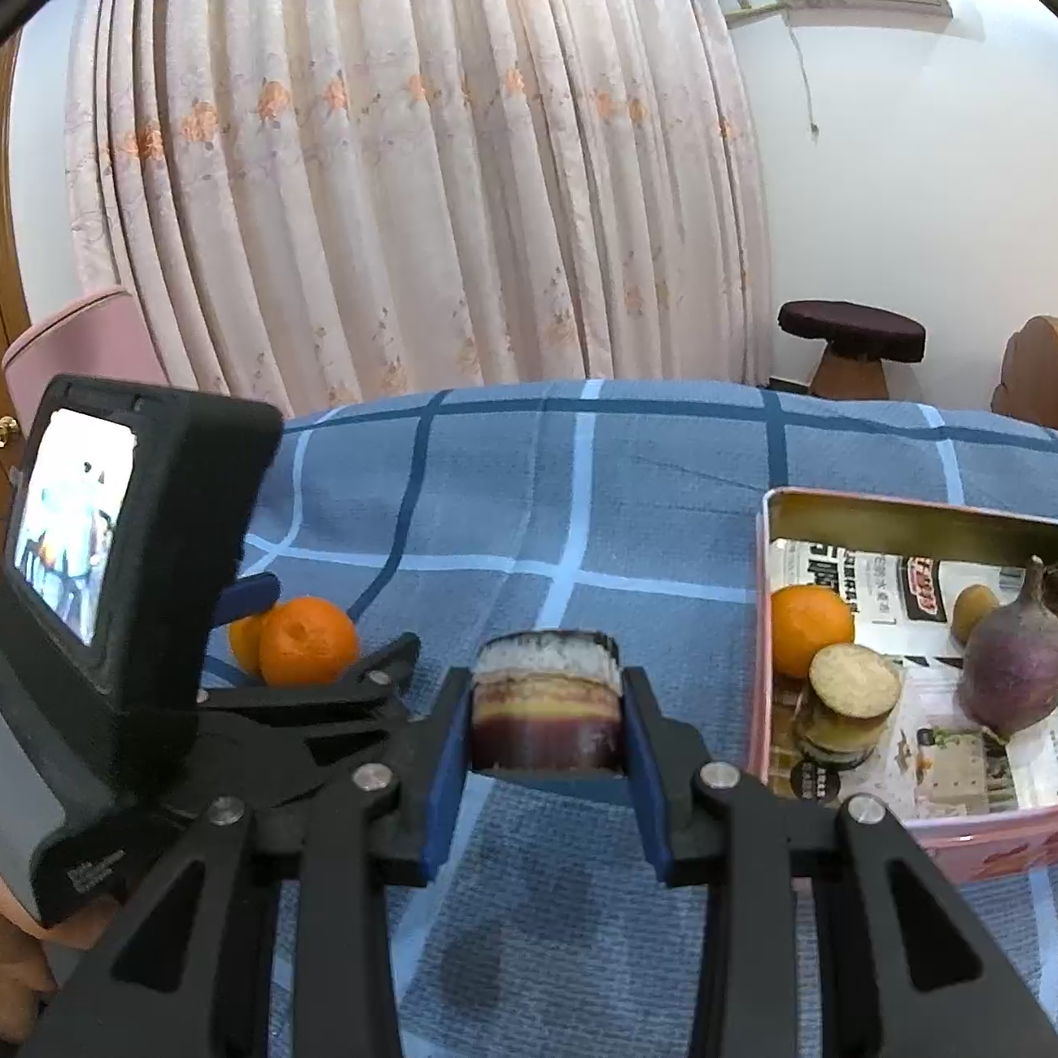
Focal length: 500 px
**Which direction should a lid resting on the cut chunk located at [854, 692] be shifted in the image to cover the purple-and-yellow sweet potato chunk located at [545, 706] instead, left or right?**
Left.

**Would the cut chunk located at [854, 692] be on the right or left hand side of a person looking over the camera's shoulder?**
Right.

